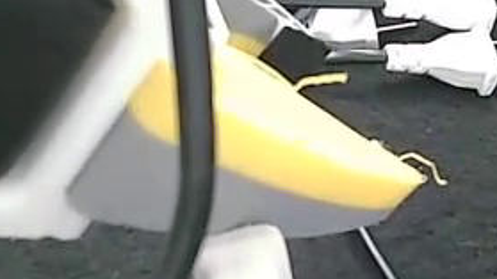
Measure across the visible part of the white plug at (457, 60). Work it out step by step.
True size ≈ 1.8 cm
Endpoints: (451, 84), (465, 32)
Size in pixels = √((465 − 451)² + (84 − 32)²) = 54 px
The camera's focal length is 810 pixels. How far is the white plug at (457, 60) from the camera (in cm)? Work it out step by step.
Distance from the camera = focal length × true size / size in pixels = 810 × 1.8 / 54 = 27.0 cm
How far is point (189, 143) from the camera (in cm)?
10.2
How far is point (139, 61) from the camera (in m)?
0.105
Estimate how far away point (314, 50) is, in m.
0.161
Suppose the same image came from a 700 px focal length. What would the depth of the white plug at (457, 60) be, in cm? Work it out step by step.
Distance from the camera = focal length × true size / size in pixels = 700 × 1.8 / 54 = 23.3 cm
